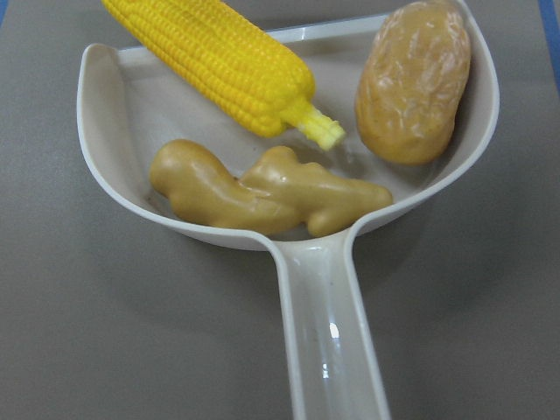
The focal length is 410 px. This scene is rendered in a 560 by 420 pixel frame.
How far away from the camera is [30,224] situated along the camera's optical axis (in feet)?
0.806

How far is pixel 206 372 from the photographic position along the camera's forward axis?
8.44 inches

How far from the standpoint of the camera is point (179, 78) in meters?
0.272

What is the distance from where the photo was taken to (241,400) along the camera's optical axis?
0.209m

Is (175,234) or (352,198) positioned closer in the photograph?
(352,198)

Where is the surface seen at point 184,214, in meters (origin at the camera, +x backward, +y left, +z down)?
(-0.220, 0.052, 0.001)

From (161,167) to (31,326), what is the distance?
0.115 meters

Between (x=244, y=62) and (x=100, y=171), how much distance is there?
0.312 ft

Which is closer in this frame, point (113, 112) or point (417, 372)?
point (417, 372)

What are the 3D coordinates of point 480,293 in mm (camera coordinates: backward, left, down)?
(-221, -109, 44)

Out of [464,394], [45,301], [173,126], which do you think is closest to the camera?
[464,394]

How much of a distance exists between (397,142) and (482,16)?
14.2 centimetres

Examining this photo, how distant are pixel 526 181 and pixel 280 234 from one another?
14.9cm

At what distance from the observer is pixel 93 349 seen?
22.1 centimetres

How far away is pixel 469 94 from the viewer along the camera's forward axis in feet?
0.730

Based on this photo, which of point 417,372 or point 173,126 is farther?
point 173,126

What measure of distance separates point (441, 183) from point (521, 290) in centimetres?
8.2

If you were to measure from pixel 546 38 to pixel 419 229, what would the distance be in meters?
0.166

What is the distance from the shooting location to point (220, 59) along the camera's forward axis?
0.738ft

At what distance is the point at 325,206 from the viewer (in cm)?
21.2

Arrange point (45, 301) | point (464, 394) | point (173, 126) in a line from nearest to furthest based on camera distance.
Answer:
1. point (464, 394)
2. point (45, 301)
3. point (173, 126)

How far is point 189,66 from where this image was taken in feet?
0.764

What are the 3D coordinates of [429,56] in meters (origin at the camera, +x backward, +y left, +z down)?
(-0.210, -0.077, -0.081)
